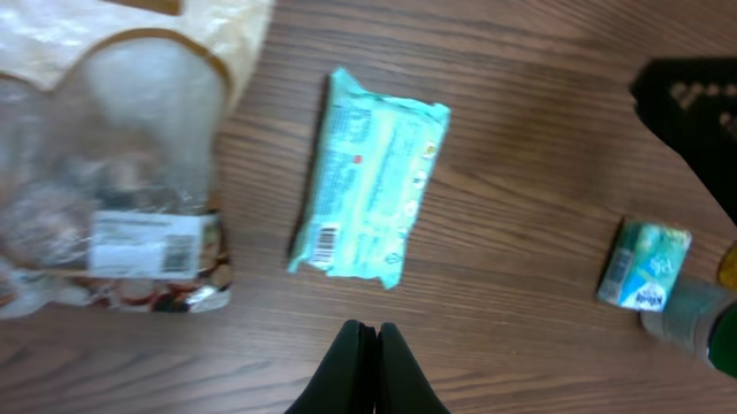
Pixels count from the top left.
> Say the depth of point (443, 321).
Approx. 30 cm.
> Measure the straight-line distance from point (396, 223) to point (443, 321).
Approx. 11 cm.
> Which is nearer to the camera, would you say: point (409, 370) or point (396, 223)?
Point (409, 370).
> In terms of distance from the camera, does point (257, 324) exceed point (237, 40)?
Yes.
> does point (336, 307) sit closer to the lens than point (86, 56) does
No.
